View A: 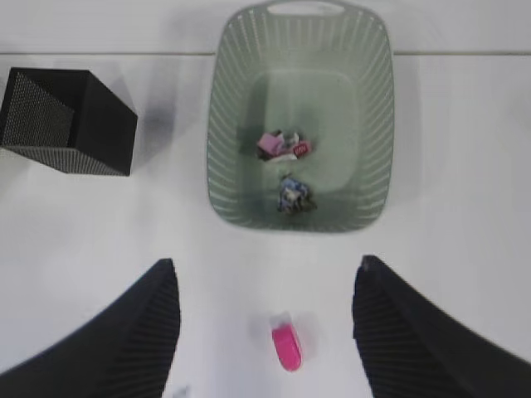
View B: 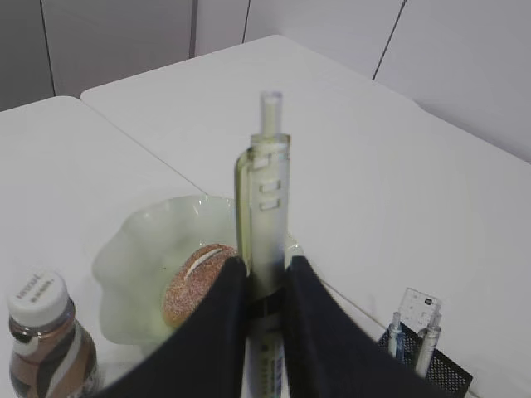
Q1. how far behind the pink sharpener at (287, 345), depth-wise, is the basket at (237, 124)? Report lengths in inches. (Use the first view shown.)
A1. ~2.9 inches.

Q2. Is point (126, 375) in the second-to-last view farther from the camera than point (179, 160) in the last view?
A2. Nope.

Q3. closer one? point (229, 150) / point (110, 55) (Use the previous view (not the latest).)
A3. Point (229, 150).

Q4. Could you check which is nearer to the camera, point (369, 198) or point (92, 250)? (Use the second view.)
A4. Point (92, 250).

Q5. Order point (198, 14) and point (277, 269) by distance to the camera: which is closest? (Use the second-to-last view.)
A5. Point (277, 269).

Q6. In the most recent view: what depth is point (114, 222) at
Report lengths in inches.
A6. ~20.2 inches.

